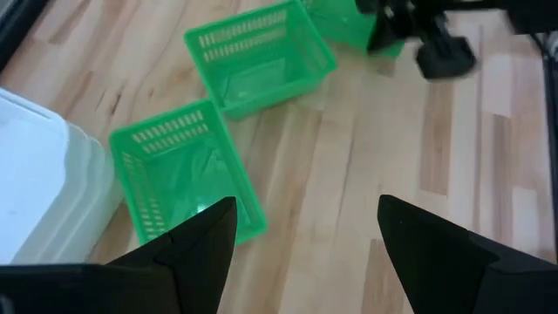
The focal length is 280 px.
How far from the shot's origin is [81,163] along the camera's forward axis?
0.244m

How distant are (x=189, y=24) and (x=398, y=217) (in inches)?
16.47

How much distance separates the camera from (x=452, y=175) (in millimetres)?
373

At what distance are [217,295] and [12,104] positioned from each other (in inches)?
11.51

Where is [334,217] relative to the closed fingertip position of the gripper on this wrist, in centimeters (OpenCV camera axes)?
(5.3, 5.0, 23.1)

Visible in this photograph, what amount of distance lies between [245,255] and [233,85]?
0.219 meters

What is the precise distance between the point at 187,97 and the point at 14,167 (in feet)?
0.662

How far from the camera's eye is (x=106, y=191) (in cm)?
28.8

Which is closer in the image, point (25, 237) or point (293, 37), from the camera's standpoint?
point (25, 237)

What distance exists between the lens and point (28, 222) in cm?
29.4

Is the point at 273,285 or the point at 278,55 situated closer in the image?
the point at 273,285

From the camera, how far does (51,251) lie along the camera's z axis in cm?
23.6

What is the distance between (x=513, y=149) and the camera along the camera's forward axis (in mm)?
396

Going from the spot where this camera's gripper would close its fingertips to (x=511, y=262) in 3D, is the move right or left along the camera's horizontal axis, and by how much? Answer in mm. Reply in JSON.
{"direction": "right", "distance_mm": 38}

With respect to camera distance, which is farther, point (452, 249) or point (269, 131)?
point (269, 131)

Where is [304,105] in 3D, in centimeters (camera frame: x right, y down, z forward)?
(3.1, -7.4, 38.3)

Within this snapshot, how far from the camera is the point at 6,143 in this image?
0.988 ft

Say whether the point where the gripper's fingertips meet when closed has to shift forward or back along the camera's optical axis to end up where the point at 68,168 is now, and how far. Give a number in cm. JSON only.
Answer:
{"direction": "forward", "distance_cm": 12.1}

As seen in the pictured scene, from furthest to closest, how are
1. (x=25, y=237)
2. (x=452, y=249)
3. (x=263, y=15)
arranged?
(x=263, y=15)
(x=25, y=237)
(x=452, y=249)

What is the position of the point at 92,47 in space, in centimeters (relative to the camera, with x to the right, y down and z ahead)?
(-25.8, -15.3, 38.1)

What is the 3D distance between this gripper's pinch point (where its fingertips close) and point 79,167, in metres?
0.229

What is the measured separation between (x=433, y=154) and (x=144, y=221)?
0.362 m

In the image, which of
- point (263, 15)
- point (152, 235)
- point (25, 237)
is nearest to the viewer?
point (25, 237)

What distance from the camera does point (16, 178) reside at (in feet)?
0.995

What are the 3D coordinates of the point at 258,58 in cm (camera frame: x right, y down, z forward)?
(-3.2, -14.1, 39.1)

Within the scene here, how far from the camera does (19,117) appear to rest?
287 millimetres

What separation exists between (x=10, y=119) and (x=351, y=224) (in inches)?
15.41
